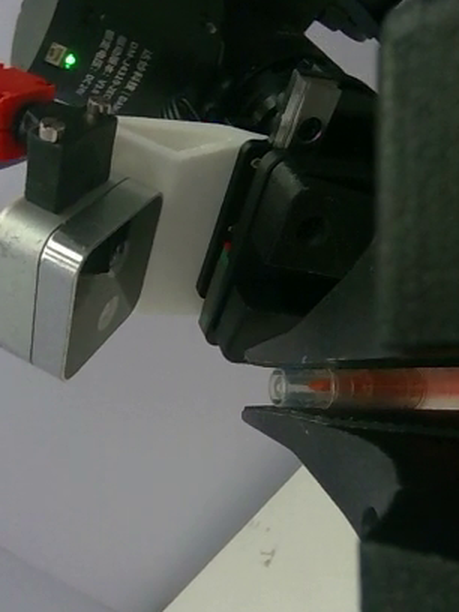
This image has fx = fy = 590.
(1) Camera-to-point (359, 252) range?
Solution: 5.8in
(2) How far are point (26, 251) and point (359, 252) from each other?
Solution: 3.1in
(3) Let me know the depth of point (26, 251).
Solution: 4.9in
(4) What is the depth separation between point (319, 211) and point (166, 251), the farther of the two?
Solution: 0.9in
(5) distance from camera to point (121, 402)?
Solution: 32.3in
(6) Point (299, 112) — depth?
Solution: 5.6in
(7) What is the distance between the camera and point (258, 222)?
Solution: 5.8in
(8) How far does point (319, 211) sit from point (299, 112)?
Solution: 1.0in
